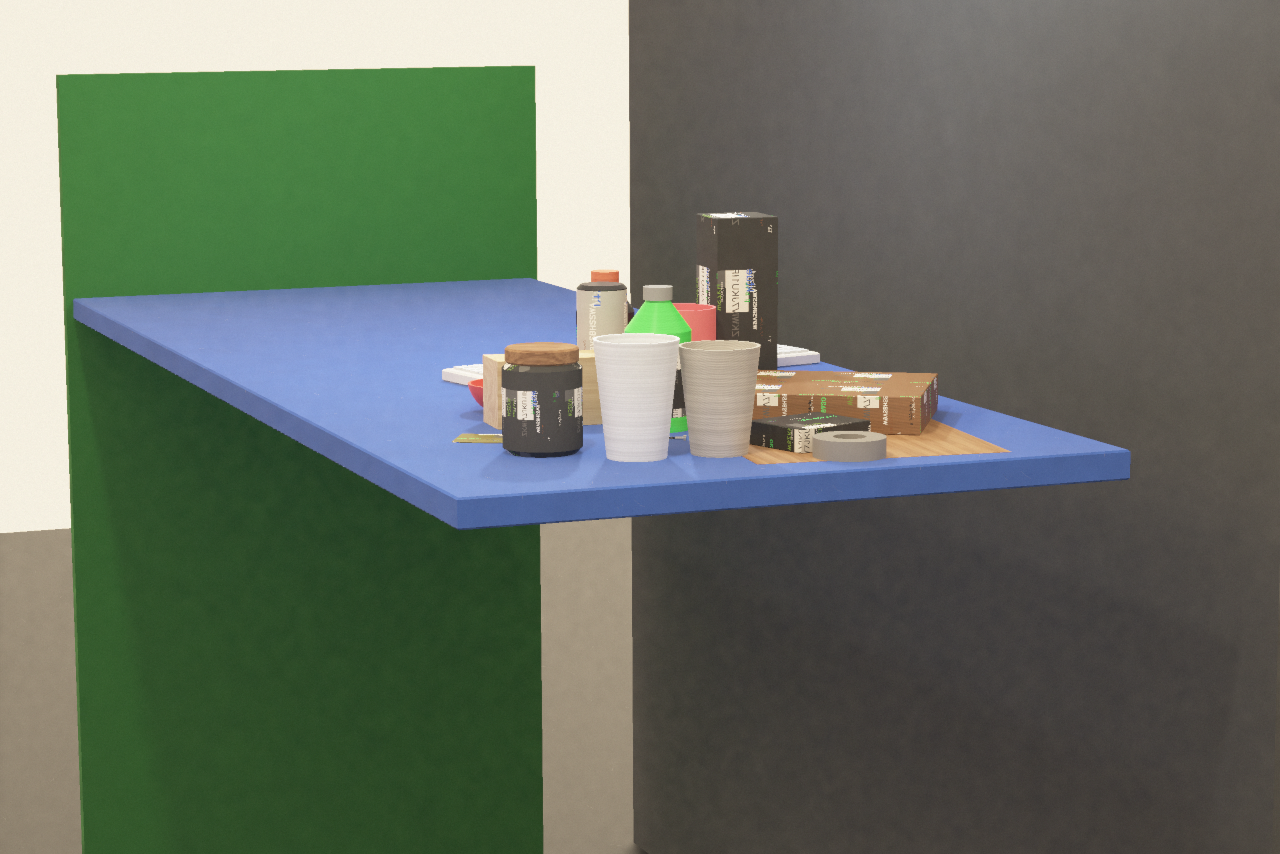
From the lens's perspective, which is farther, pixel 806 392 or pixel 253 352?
pixel 253 352

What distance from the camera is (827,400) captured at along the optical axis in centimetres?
309.5

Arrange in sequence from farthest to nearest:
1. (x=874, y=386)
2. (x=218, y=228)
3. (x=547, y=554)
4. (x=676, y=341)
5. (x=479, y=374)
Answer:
1. (x=547, y=554)
2. (x=218, y=228)
3. (x=479, y=374)
4. (x=874, y=386)
5. (x=676, y=341)

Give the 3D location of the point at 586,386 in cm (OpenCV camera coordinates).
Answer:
(-5.5, -4.1, 315.8)

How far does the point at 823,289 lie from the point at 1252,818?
1131mm

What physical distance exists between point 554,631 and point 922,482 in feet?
11.321

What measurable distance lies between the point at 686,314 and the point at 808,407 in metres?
0.204

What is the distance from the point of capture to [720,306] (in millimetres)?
3291

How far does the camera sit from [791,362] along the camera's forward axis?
3601 mm

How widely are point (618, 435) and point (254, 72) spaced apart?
5.410ft

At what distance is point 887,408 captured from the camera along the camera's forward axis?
10.122 ft

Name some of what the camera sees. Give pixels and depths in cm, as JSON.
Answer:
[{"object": "box", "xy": [740, 277], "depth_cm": 329.3}]

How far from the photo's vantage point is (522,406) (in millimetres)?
2953

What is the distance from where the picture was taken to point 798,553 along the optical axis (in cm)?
415.7

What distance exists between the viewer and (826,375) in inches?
127.48

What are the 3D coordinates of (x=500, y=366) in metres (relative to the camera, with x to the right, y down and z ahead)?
(-0.141, -0.061, 3.127)

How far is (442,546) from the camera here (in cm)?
461.2

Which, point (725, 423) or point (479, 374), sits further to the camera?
point (479, 374)
